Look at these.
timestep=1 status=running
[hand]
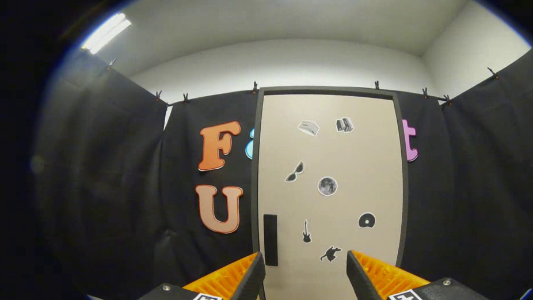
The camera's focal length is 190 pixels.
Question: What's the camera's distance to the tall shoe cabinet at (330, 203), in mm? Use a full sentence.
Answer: The tall shoe cabinet at (330, 203) appears at a camera distance of 372 millimetres.

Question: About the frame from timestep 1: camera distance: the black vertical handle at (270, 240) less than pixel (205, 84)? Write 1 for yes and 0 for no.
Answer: 1

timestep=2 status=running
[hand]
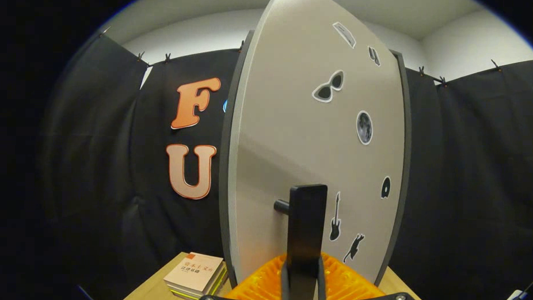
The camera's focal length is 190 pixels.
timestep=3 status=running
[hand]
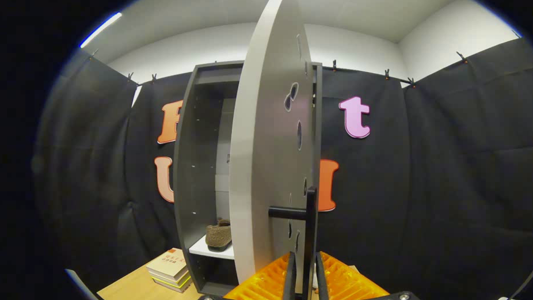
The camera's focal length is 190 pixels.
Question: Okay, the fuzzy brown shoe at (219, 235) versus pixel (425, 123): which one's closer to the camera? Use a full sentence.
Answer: The fuzzy brown shoe at (219, 235) and pixel (425, 123) differ in depth, and the closer of them is the fuzzy brown shoe at (219, 235).

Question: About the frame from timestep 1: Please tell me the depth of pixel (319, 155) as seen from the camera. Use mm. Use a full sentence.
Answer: From the lens, pixel (319, 155) is about 408 millimetres away.

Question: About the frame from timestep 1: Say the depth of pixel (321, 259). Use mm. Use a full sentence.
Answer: The range from the camera to pixel (321, 259) is 342 millimetres.

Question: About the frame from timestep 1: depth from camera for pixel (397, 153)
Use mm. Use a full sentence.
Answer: From the lens, pixel (397, 153) is about 370 millimetres away.

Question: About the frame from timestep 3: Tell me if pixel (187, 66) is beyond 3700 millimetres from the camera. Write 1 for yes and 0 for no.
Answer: 0

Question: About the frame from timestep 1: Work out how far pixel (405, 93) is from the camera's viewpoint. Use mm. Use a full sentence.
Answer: Pixel (405, 93) appears at a camera distance of 952 millimetres.

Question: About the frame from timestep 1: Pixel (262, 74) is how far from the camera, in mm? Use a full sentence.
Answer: Pixel (262, 74) lies at roughly 1597 millimetres from the camera.

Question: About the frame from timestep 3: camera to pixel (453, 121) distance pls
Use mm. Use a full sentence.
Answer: Judging by eye, pixel (453, 121) is 635 millimetres from the camera.

